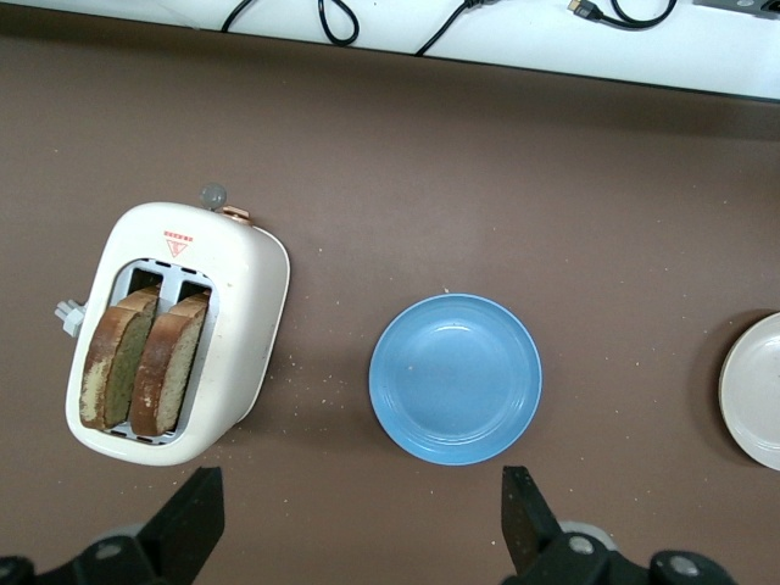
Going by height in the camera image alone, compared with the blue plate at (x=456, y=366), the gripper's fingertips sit lower.
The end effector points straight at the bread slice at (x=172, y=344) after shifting 150 millimetres left and 13 millimetres up.
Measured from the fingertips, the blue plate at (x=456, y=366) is 400 millimetres away.
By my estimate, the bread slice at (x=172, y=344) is 340 millimetres from the camera.
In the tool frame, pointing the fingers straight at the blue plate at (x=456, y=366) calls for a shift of 82 millimetres right and 52 millimetres down.
